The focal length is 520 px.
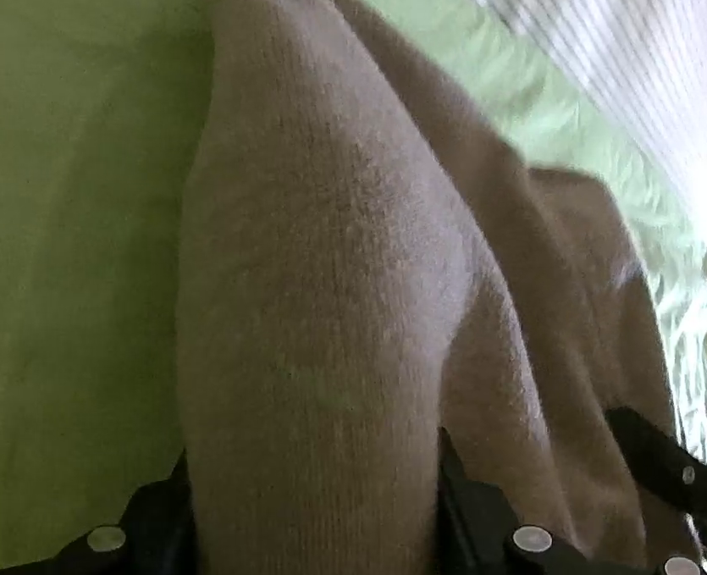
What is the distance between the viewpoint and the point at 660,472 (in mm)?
186

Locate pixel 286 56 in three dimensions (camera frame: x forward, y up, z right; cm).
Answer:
(11.9, 5.7, -1.6)

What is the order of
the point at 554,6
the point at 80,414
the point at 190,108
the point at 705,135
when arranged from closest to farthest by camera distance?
the point at 80,414
the point at 190,108
the point at 554,6
the point at 705,135

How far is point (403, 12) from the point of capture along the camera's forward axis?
290 mm

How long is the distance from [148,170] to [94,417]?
0.081 meters

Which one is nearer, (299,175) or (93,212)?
(299,175)

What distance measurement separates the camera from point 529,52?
14.98 inches

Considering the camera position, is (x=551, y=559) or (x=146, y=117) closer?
(x=551, y=559)

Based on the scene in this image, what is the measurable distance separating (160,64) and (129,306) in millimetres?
91

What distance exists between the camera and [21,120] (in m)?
0.133

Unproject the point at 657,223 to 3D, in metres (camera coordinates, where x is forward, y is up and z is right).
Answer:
(0.541, 0.076, 0.358)

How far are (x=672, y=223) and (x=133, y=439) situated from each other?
0.657m

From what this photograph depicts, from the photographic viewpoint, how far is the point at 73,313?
13.6 centimetres

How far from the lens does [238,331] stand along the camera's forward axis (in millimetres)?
94

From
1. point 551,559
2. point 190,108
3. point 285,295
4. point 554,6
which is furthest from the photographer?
point 554,6

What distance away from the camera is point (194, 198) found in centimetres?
11.0

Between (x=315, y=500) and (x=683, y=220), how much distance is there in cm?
69.6

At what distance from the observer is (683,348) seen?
1.742ft

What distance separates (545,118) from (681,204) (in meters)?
0.395

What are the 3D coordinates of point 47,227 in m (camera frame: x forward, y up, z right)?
(0.135, 0.018, -0.089)

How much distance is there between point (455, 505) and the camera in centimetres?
9.1

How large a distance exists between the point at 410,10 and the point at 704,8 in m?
0.312

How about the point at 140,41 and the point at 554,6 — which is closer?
the point at 140,41
